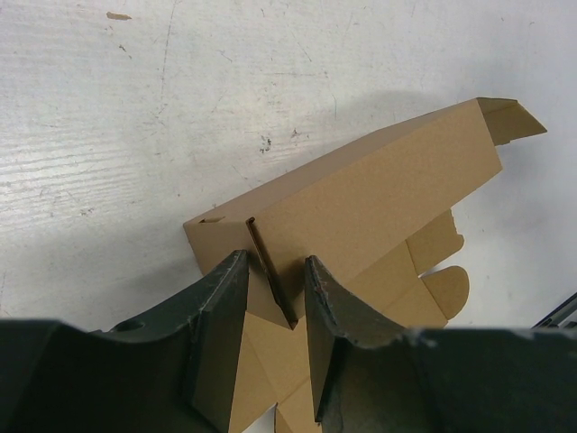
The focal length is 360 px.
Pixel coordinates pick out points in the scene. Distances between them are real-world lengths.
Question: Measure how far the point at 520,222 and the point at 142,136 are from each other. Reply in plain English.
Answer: The real-world distance between the point at 520,222 and the point at 142,136 is approximately 44.4 centimetres.

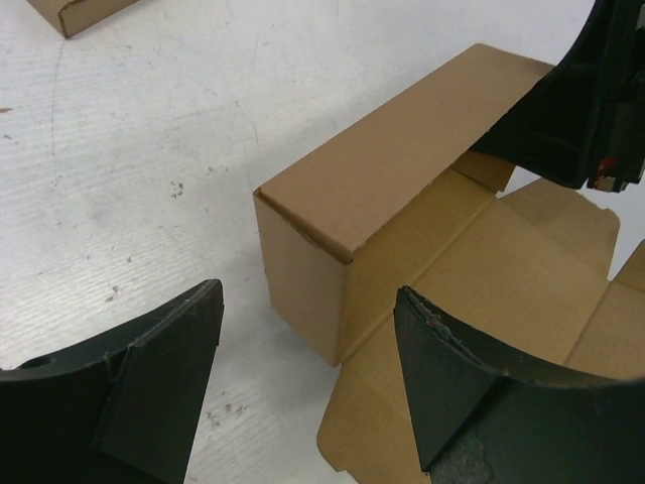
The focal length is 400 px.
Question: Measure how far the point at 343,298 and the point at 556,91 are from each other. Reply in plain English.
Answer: The real-world distance between the point at 343,298 and the point at 556,91 is approximately 16.1 centimetres.

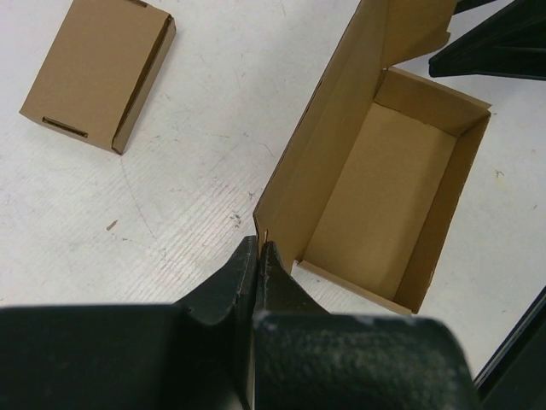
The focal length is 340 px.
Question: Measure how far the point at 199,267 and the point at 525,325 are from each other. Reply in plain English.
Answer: The real-world distance between the point at 199,267 and the point at 525,325 is approximately 31.6 centimetres.

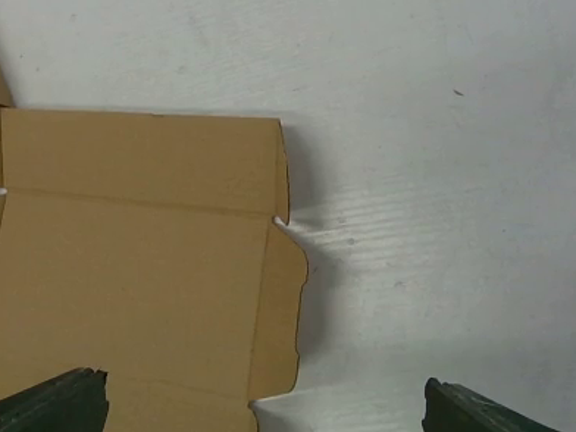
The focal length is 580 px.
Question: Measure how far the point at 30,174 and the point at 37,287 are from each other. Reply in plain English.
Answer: The real-world distance between the point at 30,174 and the point at 37,287 is approximately 6.5 centimetres.

